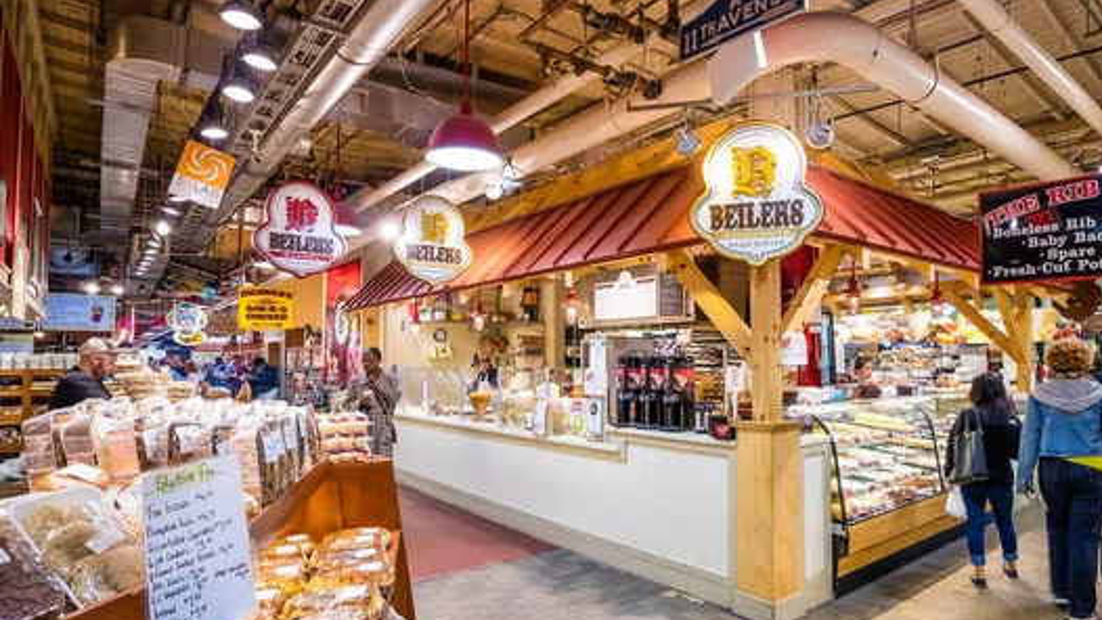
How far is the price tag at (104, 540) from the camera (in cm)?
119.9
